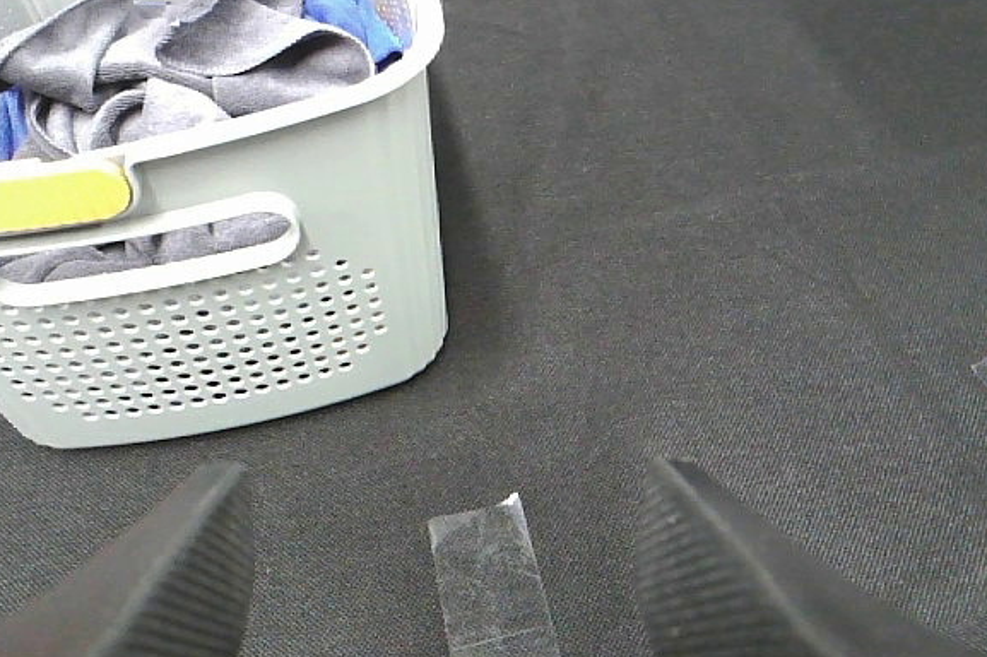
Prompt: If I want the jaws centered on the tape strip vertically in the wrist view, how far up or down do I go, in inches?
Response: 7.1in down.

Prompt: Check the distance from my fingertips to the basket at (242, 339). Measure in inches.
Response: Approximately 10.7in.

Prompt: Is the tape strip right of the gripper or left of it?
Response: Right.

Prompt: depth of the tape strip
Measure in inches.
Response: Approximately 14.0in.

